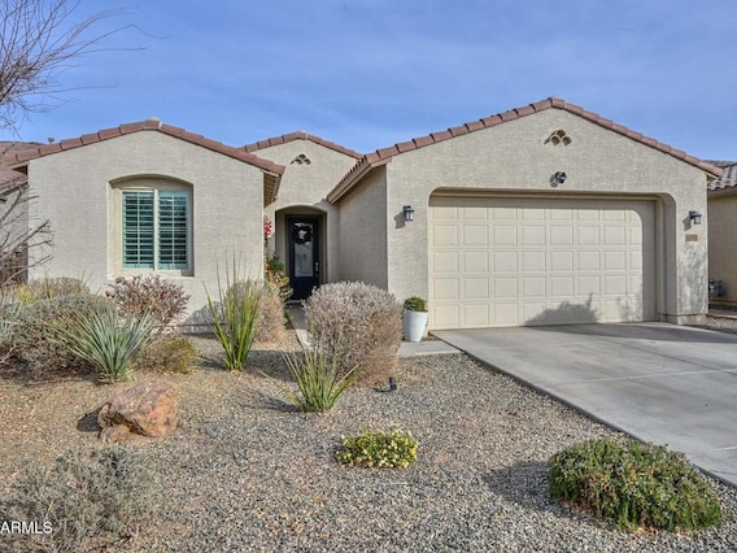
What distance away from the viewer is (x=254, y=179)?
993 cm

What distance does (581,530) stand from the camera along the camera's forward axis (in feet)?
9.98

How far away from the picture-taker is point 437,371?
22.7 ft

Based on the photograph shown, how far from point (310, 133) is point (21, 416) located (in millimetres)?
12508

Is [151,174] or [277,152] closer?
[151,174]

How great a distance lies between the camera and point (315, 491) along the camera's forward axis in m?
3.53

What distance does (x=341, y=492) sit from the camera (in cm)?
351

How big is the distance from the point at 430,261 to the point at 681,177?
567cm

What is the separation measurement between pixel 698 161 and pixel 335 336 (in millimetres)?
9352

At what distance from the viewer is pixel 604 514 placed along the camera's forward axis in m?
3.15

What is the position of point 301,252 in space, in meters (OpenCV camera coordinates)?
(-2.17, -0.78, 17.35)

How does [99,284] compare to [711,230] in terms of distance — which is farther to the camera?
[711,230]

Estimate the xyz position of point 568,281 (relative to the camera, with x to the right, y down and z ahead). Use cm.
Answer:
(414, 9, 1097)

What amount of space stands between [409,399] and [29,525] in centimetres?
367

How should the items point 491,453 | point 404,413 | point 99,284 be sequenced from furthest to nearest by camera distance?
1. point 99,284
2. point 404,413
3. point 491,453

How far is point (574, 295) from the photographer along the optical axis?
11014 mm

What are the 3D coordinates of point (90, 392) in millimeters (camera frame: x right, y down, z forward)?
(-2778, 1159, 5348)

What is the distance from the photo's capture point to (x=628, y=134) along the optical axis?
1051 cm

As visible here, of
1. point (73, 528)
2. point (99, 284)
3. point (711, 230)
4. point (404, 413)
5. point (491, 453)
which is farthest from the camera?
point (711, 230)

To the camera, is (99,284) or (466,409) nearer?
(466,409)

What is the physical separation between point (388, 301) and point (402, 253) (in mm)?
3165

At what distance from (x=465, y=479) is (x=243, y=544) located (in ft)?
5.20

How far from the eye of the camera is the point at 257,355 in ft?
24.6
